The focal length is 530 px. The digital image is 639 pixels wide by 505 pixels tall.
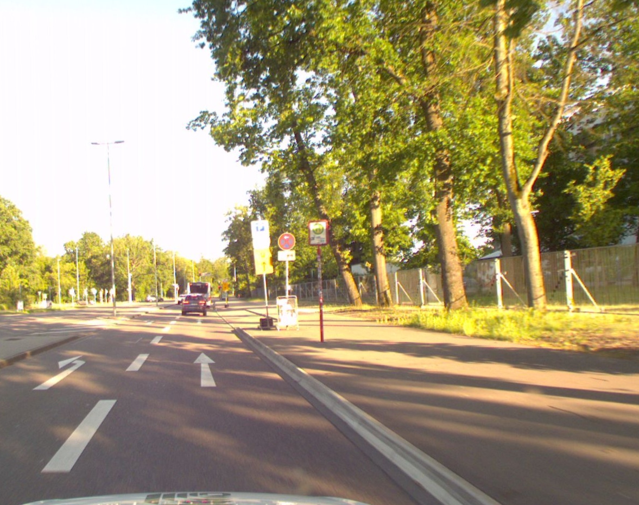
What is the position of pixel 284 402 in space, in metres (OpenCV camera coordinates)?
(-0.52, 2.00, 7.14)

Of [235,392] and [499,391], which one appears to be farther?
[235,392]

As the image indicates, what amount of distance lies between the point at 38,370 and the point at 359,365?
6088mm

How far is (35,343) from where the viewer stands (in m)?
13.1

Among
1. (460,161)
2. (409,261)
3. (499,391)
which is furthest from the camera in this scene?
(409,261)

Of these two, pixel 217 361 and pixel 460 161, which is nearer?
pixel 217 361

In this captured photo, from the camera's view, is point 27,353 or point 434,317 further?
point 434,317

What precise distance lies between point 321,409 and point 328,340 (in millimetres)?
7093

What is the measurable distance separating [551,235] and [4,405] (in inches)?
1569

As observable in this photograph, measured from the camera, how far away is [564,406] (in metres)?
6.23

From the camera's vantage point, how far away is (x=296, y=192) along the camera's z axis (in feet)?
97.9

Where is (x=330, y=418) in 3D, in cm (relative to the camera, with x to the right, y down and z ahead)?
(7, 195, 637)

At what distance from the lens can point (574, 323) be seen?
44.5 ft

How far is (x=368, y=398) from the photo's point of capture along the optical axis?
661 cm

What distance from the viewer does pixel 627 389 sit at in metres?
7.09

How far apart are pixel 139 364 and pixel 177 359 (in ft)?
3.09

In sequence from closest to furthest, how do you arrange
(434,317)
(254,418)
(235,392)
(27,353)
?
1. (254,418)
2. (235,392)
3. (27,353)
4. (434,317)

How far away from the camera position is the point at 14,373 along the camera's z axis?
8.92 meters

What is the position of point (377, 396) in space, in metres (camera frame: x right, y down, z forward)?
(0.63, 1.76, 6.79)

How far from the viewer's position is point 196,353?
41.1ft

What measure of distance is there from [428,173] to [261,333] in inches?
285

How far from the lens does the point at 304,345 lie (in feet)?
41.6

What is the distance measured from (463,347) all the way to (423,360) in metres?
1.93
